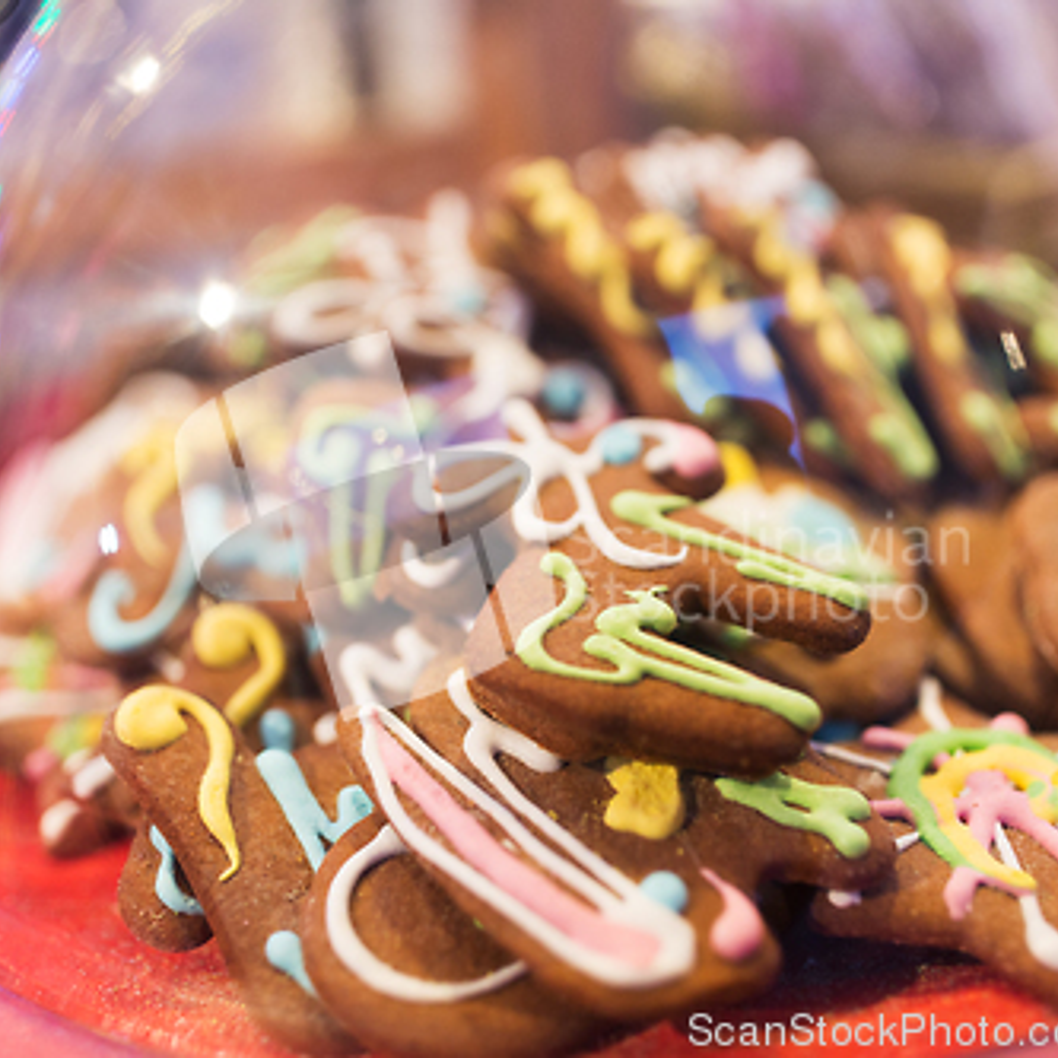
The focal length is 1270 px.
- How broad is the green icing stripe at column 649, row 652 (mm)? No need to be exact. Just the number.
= 14
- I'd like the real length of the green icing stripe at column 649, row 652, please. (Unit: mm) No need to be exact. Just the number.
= 44
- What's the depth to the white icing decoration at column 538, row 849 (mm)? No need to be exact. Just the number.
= 178
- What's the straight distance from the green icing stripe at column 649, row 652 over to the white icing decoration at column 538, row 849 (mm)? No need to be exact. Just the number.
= 32
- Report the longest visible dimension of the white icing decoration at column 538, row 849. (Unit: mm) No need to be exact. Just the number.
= 56
